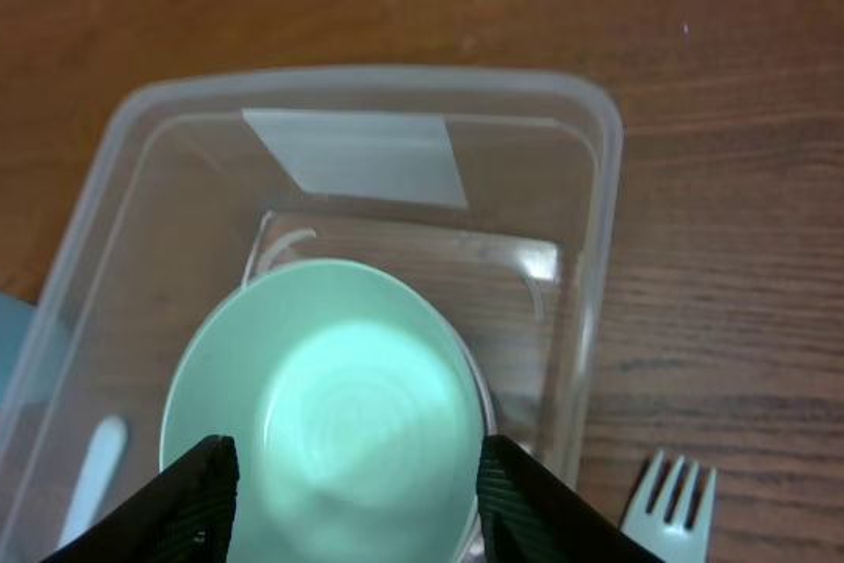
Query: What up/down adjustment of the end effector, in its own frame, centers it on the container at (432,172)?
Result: 0.027 m up
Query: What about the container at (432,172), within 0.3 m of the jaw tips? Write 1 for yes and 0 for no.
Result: 1
